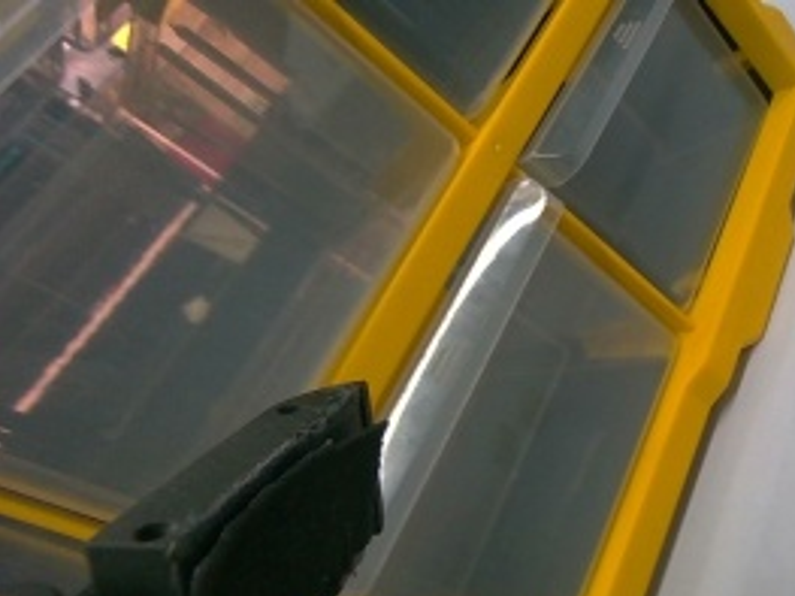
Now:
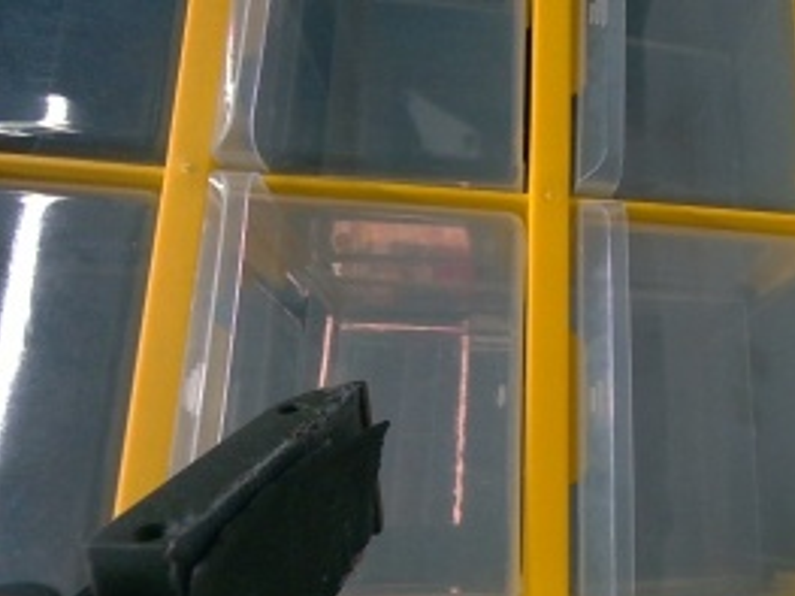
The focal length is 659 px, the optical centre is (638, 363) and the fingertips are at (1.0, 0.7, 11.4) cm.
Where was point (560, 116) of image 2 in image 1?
[545, 91]
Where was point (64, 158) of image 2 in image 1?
out of view
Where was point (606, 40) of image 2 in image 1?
[621, 60]
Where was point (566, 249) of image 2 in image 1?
[487, 205]
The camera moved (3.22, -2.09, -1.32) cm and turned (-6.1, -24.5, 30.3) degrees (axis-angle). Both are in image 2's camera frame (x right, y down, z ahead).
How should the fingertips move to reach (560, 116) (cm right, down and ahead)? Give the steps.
Same point in image 1: (545, 91)
Lens distortion: small
Corrected for the turn = (545, 91) rotated by (6.1, 24.5, -30.3) degrees = (670, 26)
Parallax in x = 670 - 560 = 110 px
Pixels from centre = 670 - 638 = 32 px
Depth = (focal length * move right - pixels from centre * move ahead) / parallax = (659 * 3.22 - 32 * (-1.32)) / 110 = (2121.98 - (-42.24)) / 110 = 2164.22 / 110 = 19.7 cm
Right of the camera = (x - centre x) * depth / focal length = (560 - 638) * 19.7 / 659 = -2.3 cm
Down from the camera = (y - centre y) * depth / focal length = (116 - 363) * 19.7 / 659 = -7.4 cm
Offset = (right, down, depth) - fingertips = (-2.3, -7.4, 19.7) - (1.0, 0.7, 11.4) = (-3.3, -8.1, 8.3) cm
If I closed now, would that point be between the fingertips? no
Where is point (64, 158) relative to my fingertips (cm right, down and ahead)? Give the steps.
Same point in image 1: out of view, so can't triangulate
Estimated depth ≈ 17.1 cm
Right of the camera ≈ -15.1 cm
Down from the camera ≈ -5.4 cm
Offset = (right, down, depth) - fingertips = (-15.1, -5.4, 17.1) - (1.0, 0.7, 11.4) = (-16.1, -6.1, 5.7) cm
If I closed now, would that point be between the fingertips? no
